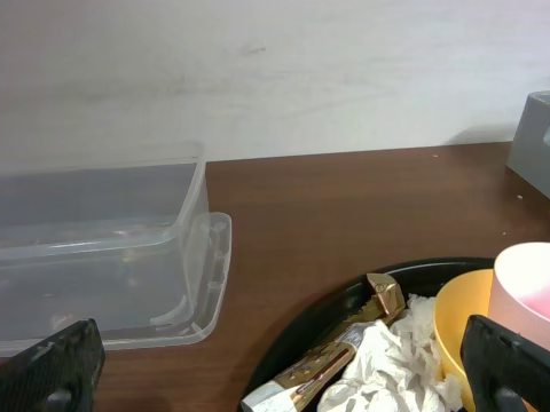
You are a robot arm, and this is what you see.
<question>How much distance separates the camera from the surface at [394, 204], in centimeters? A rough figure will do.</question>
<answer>47cm from the camera.</answer>
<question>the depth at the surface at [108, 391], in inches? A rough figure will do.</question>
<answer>It's 11in away.</answer>
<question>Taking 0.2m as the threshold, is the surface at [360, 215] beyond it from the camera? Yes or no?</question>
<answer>yes</answer>
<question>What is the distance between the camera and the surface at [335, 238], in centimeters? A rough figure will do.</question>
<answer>The camera is 42cm from the surface at [335, 238].</answer>
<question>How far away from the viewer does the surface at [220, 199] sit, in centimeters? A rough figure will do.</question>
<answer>The surface at [220, 199] sits about 52cm away.</answer>
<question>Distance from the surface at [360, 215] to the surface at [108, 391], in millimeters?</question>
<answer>Somewhere around 313mm.</answer>
